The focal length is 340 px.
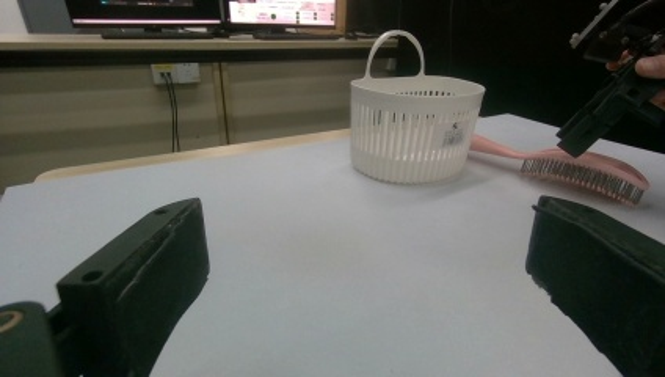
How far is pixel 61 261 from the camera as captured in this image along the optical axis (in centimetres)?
25.0

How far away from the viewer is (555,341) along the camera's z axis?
201 millimetres

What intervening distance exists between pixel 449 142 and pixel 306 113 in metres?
1.38

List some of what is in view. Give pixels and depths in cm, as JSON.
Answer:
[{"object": "pink hairbrush", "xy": [588, 168], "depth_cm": 35.5}, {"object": "white basket", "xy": [414, 131], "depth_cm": 34.9}]

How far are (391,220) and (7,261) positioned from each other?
30.2 cm

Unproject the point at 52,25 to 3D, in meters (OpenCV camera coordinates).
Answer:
(-1.670, -0.966, 2.012)

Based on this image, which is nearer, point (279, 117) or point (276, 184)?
point (276, 184)

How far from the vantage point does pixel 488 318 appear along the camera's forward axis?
215 millimetres

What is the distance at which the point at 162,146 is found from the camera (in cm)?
139.2

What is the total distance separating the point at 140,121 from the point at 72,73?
0.25 m

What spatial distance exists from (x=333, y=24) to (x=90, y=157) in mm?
1348

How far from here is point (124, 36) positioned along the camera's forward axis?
4.268 feet

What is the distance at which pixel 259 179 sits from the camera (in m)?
0.38

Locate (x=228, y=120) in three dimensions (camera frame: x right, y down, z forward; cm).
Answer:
(-46.2, -30.0, 149.5)

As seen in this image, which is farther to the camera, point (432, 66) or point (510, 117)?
point (432, 66)

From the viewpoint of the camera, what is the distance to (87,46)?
1.12 m

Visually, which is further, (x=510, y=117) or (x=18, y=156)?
(x=18, y=156)

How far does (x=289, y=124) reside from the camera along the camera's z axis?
1670 millimetres
